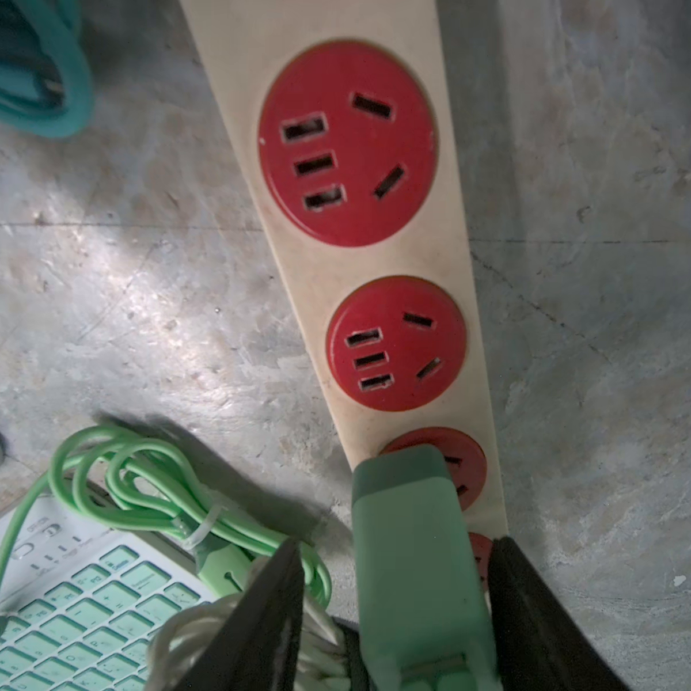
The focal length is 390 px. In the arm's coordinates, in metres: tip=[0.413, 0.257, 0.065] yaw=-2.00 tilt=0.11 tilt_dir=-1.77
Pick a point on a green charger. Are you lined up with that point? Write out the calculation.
Green charger: at (417, 569)
Where the gripper would land: (389, 562)
Gap right in the picture ≈ 0.004 m
Gap up in the picture ≈ 0.012 m
Picture right, in the arm's axes = (cos(yaw), sin(yaw)) = (cos(-2.00), sin(-2.00)) = (-0.416, -0.909)
Picture up, in the arm's axes = (-sin(yaw), cos(yaw)) = (0.909, -0.416)
Move = gap right × picture right + gap up × picture up = 0.004 × (-0.416, -0.909) + 0.012 × (0.909, -0.416) = (0.009, -0.009) m
Target = tip + move = (0.413, 0.257) + (0.009, -0.009) = (0.422, 0.248) m
Length of the move = √(0.009² + (-0.009)²) = 0.013 m
Lined up (within 0.02 m)? 0.013 < 0.02, so yes
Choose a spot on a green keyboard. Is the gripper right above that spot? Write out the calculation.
Green keyboard: at (75, 621)
Where the gripper would land: (389, 562)
Gap right in the picture ≈ -0.137 m
Gap up in the picture ≈ -0.096 m
Picture right, in the arm's axes = (cos(yaw), sin(yaw)) = (cos(-2.00), sin(-2.00)) = (-0.416, -0.909)
Picture up, in the arm's axes = (-sin(yaw), cos(yaw)) = (0.909, -0.416)
Move = gap right × picture right + gap up × picture up = -0.137 × (-0.416, -0.909) + (-0.096) × (0.909, -0.416) = (-0.030, 0.164) m
Target = tip + move = (0.413, 0.257) + (-0.030, 0.164) = (0.383, 0.421) m
Length of the move = √((-0.030)² + 0.164²) = 0.167 m
Lined up (within 0.02 m)? 0.167 ≥ 0.02, so no
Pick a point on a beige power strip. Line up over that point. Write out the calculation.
Beige power strip: at (380, 259)
Where the gripper would land: (389, 562)
Gap right in the picture ≈ 0.000 m
Gap up in the picture ≈ 0.065 m
Picture right, in the arm's axes = (cos(yaw), sin(yaw)) = (cos(-2.00), sin(-2.00)) = (-0.416, -0.909)
Picture up, in the arm's axes = (-sin(yaw), cos(yaw)) = (0.909, -0.416)
Move = gap right × picture right + gap up × picture up = 0.000 × (-0.416, -0.909) + 0.065 × (0.909, -0.416) = (0.059, -0.027) m
Target = tip + move = (0.413, 0.257) + (0.059, -0.027) = (0.472, 0.230) m
Length of the move = √(0.059² + (-0.027)²) = 0.065 m
Lined up before the move (within 0.02 m)? 0.065 ≥ 0.02, so no
